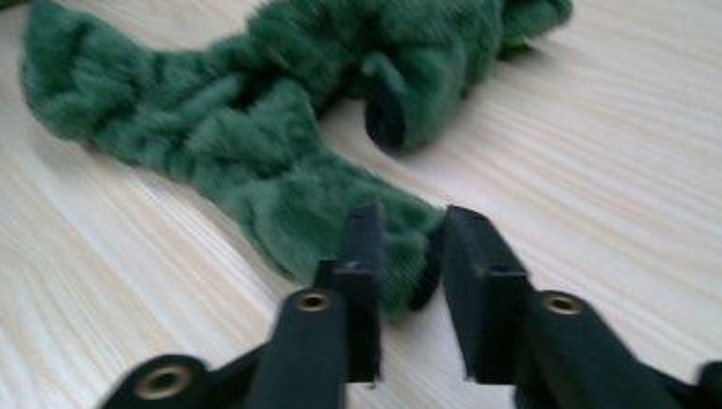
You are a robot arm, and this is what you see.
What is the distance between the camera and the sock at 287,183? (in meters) 0.156 m
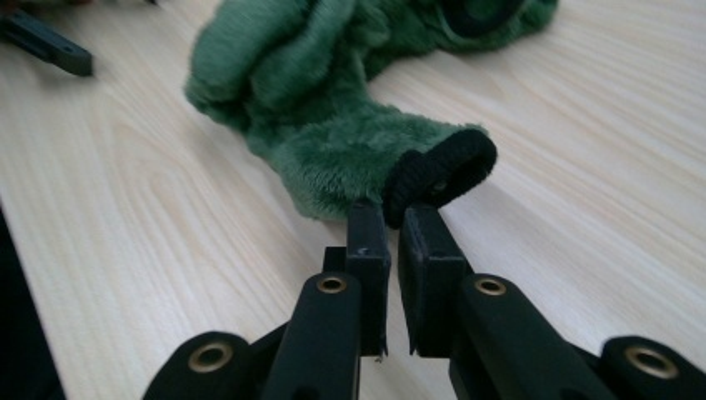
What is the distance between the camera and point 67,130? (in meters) 0.218 m
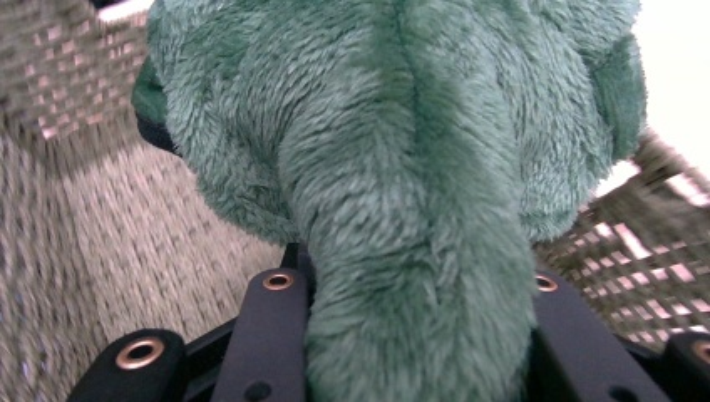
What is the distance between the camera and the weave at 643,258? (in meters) 0.165 m
